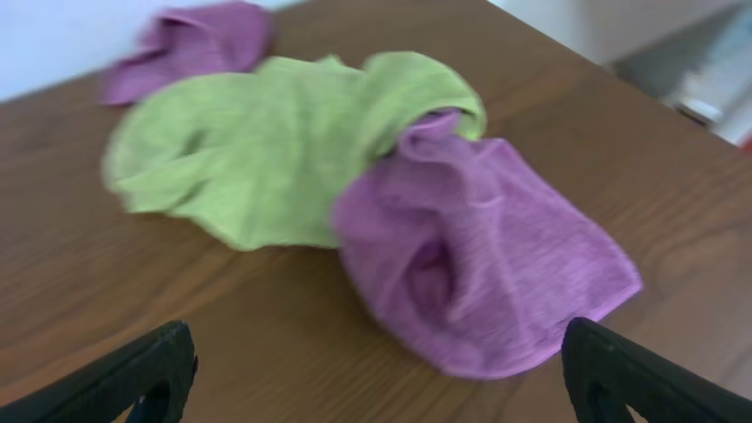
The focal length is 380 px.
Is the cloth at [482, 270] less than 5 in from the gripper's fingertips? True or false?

False.

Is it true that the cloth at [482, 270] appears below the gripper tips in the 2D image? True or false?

False.

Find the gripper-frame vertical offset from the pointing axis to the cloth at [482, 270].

You'd move 72 mm down.

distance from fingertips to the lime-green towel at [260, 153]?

Looks like 225 mm.

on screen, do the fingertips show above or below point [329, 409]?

The fingertips appear above point [329, 409] in the 2D image.

